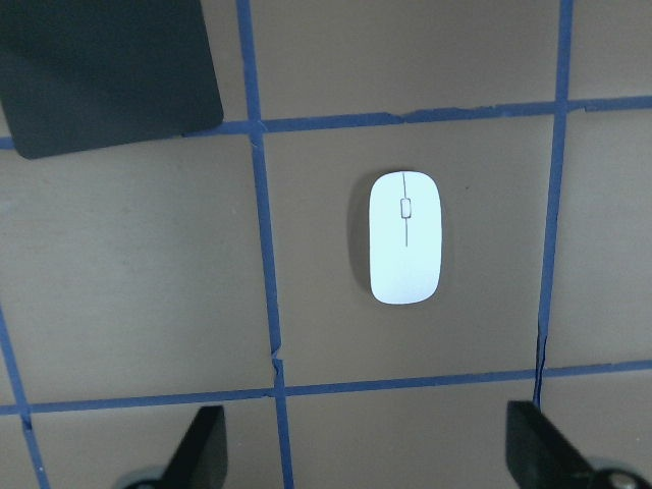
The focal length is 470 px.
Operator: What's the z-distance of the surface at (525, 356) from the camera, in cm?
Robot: 42 centimeters.
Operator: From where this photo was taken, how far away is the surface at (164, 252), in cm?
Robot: Looks like 37 centimeters.
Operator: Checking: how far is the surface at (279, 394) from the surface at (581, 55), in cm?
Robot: Best guess: 36 centimeters.
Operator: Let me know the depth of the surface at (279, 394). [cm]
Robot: Its depth is about 41 centimeters.
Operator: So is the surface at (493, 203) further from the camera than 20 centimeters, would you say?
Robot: yes
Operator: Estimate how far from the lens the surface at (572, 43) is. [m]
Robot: I'd say 0.35 meters.
